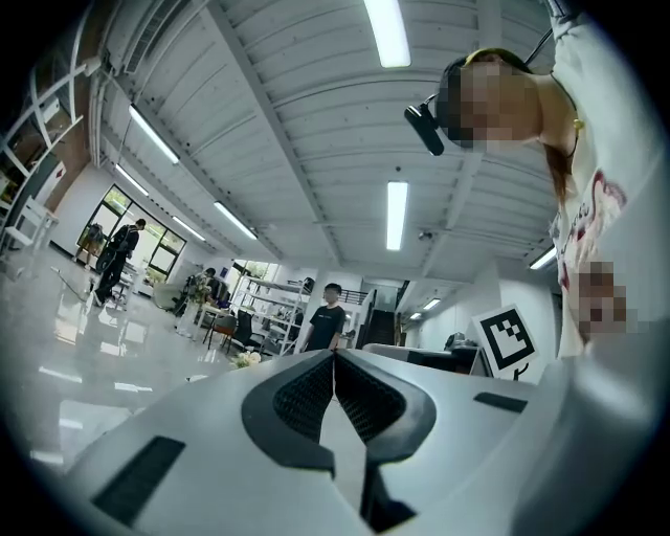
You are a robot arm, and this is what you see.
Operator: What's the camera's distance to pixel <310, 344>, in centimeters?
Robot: 261
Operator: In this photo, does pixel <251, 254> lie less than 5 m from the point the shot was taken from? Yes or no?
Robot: No.
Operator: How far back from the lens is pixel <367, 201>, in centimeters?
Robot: 330
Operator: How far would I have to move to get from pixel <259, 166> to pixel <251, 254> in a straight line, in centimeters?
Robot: 529
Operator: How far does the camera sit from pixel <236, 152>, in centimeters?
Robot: 260
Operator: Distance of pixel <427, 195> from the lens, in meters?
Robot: 2.71
